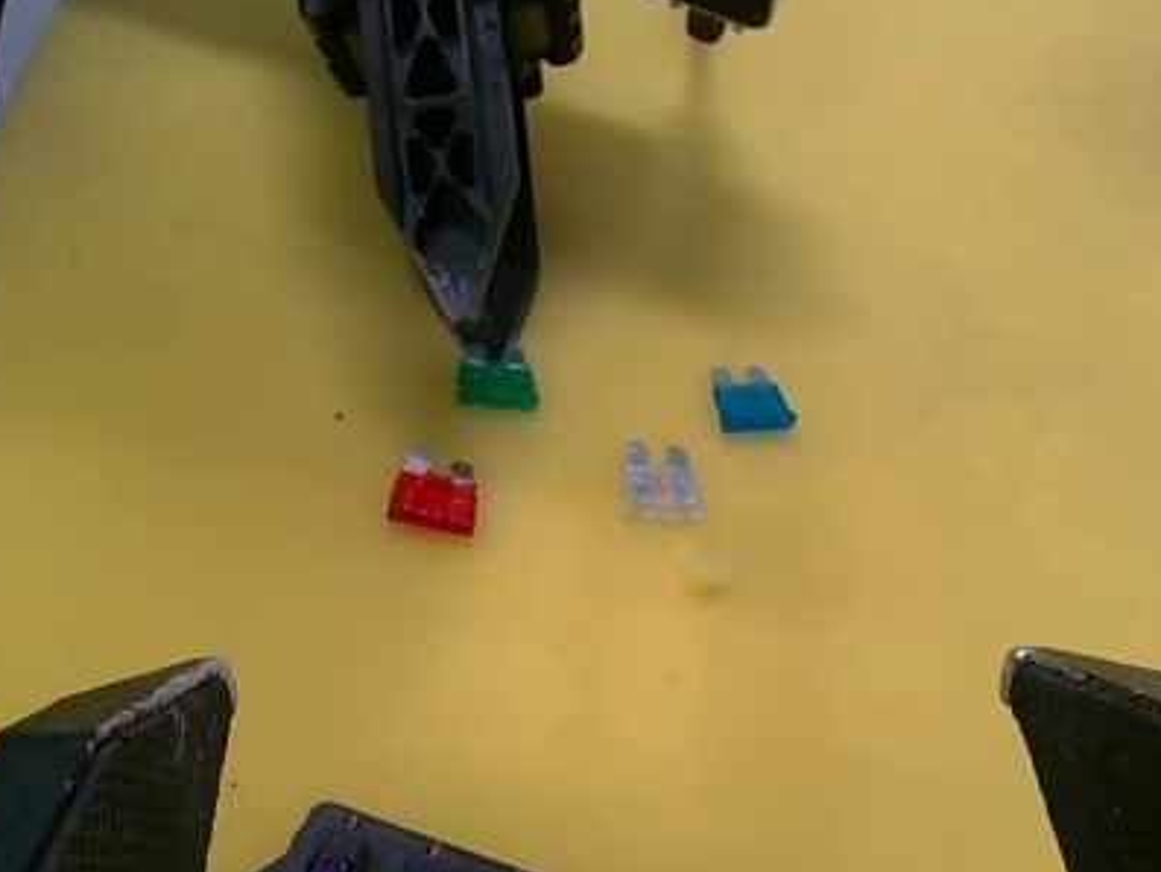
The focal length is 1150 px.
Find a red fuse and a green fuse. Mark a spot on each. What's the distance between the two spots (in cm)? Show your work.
Red fuse: at (425, 501), depth ≈ 23.4 cm
Green fuse: at (483, 384), depth ≈ 25.1 cm
Difference across the image ≈ 2.9 cm
Depth difference = 25.1 - 23.4 = 1.7 cm
Total distance = √(difference across the image² + depth difference²) = √(2.9² + 1.7²) = 3.4 cm
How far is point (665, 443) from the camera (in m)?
0.26
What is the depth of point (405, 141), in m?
0.24
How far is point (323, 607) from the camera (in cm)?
22.3
